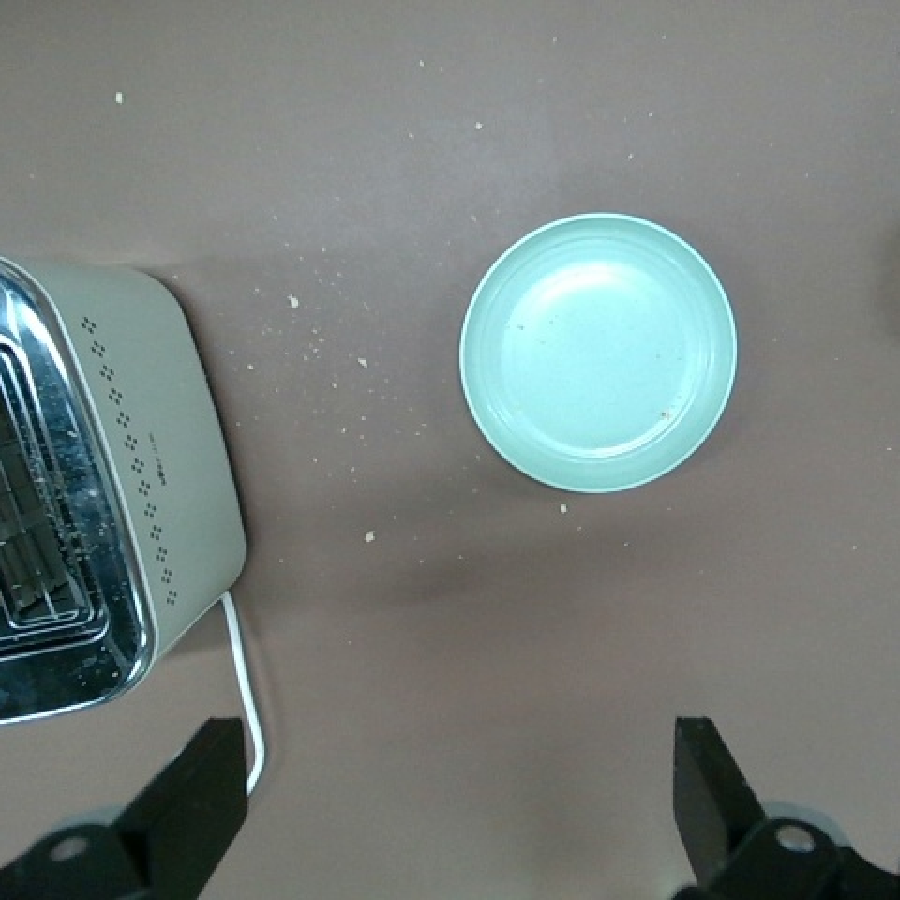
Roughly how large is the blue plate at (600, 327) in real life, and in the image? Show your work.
Physical size ≈ 19.9 cm
Edge pixels: (598, 214), (598, 492)
Size in the image = 492 - 214 = 278 px
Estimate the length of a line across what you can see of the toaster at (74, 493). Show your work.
Physical size ≈ 24.4 cm
Edge pixels: (74, 265), (74, 709)
Size in the image = 709 - 265 = 444 px
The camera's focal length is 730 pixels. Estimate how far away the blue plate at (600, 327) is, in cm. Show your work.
Depth = focal length × physical size / size in the image = 730 × 19.9 / 278 = 52.3 cm
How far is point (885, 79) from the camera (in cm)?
51.0
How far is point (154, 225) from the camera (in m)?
0.51
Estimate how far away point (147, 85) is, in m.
0.50
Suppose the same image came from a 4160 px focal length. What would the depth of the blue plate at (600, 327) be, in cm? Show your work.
Depth = focal length × physical size / size in the image = 4160 × 19.9 / 278 = 297.8 cm
